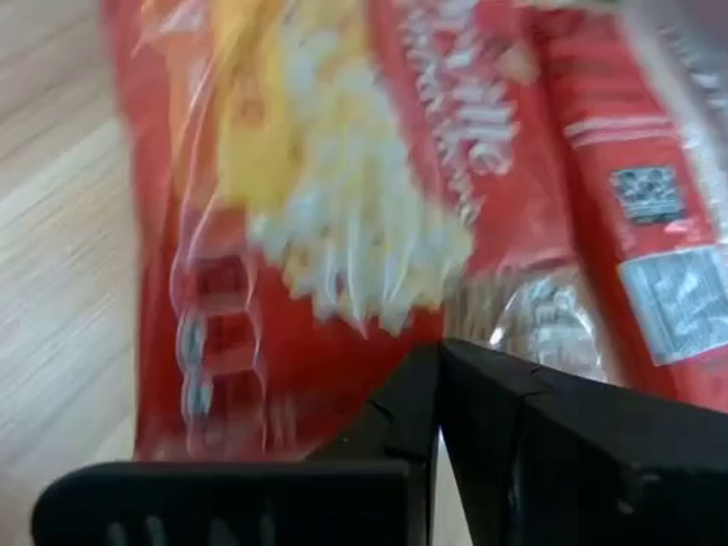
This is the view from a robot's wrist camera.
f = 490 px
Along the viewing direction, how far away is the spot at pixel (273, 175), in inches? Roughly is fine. 4 in
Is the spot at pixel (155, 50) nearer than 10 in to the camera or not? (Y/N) Y
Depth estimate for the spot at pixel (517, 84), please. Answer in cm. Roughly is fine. 13 cm
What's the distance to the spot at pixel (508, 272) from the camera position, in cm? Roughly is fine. 12 cm
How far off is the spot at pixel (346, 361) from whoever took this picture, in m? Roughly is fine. 0.11 m
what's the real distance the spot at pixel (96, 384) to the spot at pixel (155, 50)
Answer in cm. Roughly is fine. 7 cm
